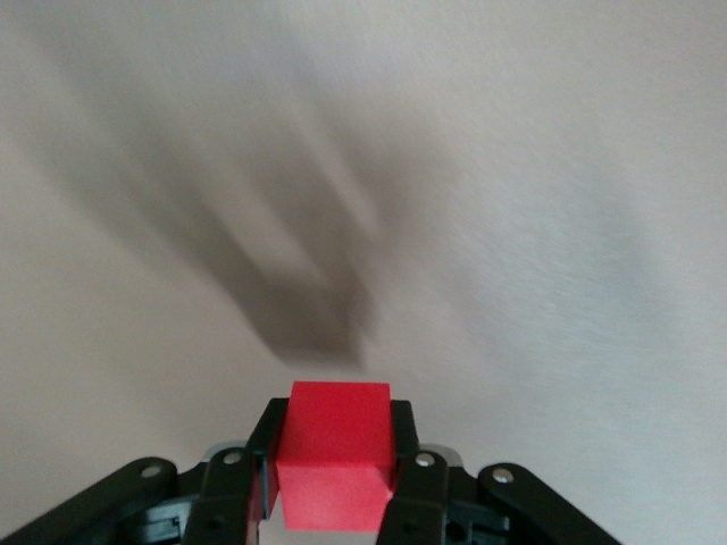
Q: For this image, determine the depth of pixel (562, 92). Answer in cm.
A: Around 13.3 centimetres.
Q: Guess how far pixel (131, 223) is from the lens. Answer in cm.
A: Looks like 16.6 centimetres.
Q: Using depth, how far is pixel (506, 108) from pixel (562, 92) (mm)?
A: Close to 17 millimetres.
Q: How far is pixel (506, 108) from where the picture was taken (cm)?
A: 13.7 centimetres from the camera.
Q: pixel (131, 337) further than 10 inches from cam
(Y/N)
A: N
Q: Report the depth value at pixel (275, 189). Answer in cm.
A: About 15.6 centimetres.
